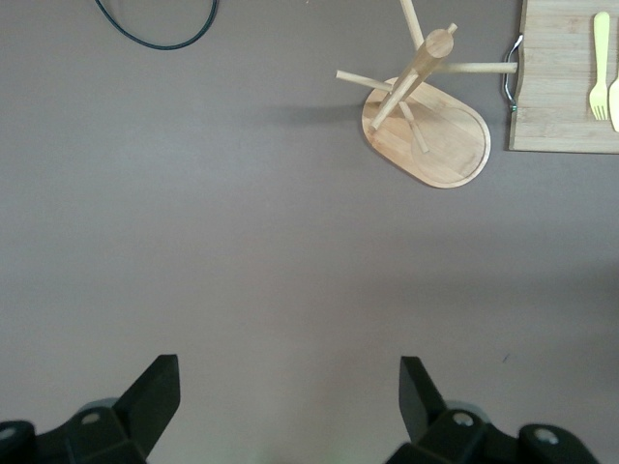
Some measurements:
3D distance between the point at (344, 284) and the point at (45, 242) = 53.0 cm
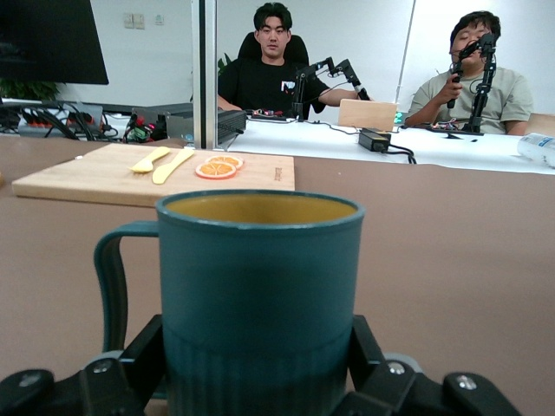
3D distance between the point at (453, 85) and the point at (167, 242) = 152.5 cm
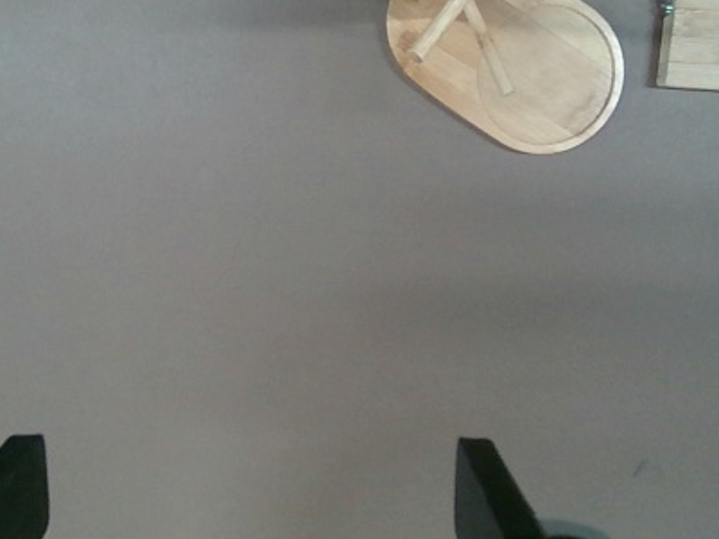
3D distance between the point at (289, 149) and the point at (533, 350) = 29.3 cm
